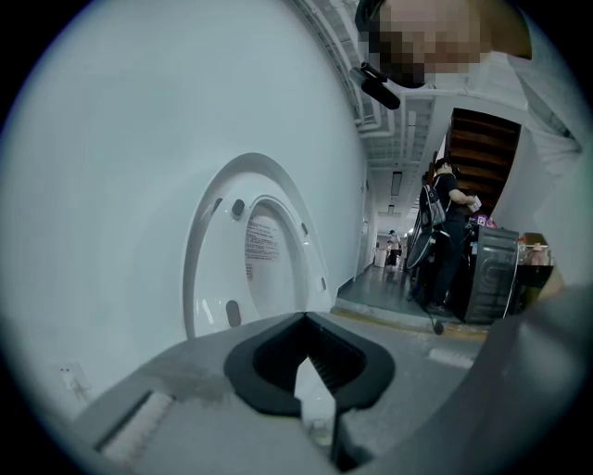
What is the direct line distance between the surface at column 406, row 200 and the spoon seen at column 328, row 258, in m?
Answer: not in the image
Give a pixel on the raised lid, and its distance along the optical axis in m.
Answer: column 249, row 250, 0.31 metres
